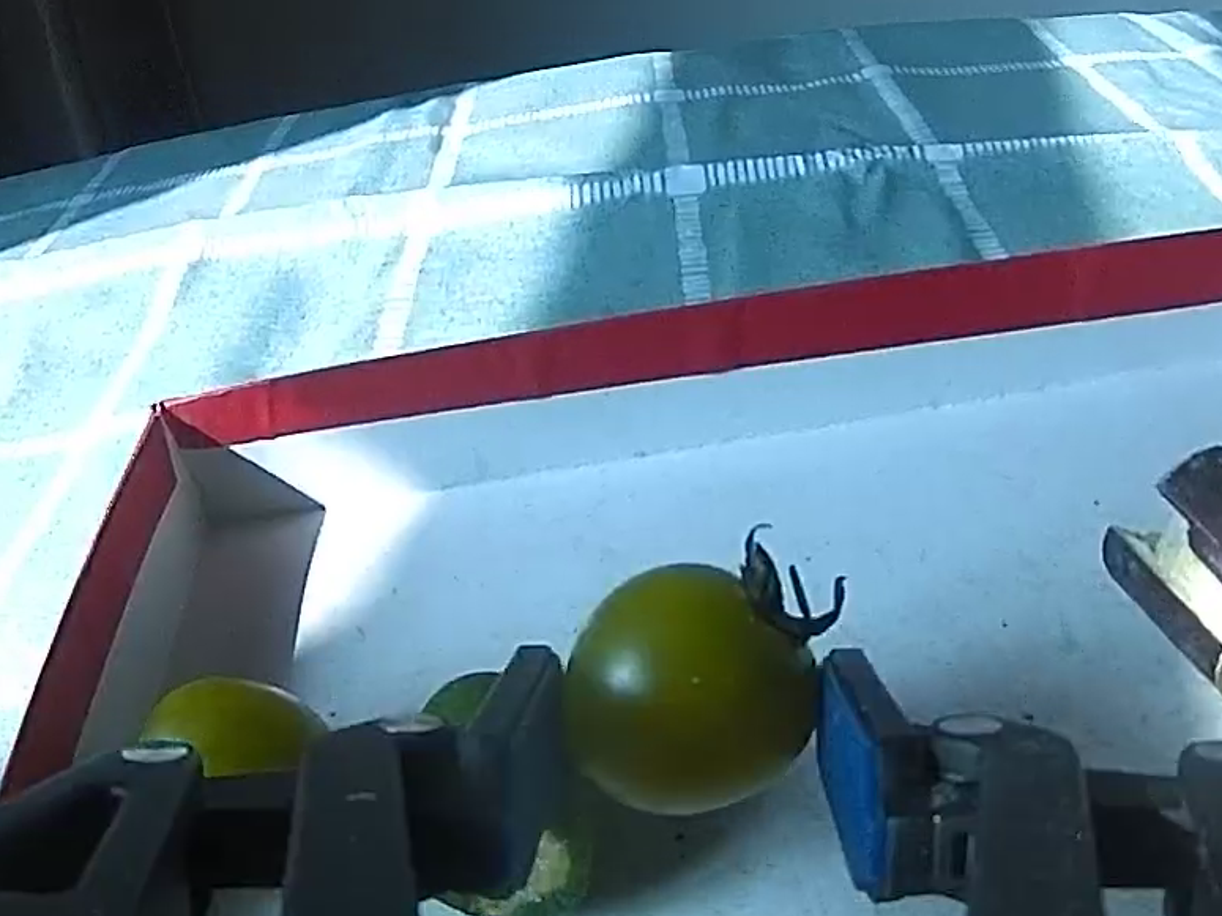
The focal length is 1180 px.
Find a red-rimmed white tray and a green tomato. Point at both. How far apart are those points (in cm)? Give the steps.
Red-rimmed white tray: pixel (355, 536), depth ≈ 26.1 cm
Green tomato: pixel (689, 686), depth ≈ 14.0 cm
Offset in the image plane ≈ 7.7 cm
Depth offset = 26.1 - 14.0 = 12.1 cm
Straight-line distance = √(offset in the image plane² + depth offset²) = √(7.7² + 12.1²) = 14.3 cm
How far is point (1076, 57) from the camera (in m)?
0.496
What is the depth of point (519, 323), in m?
0.341
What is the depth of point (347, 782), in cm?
8.9
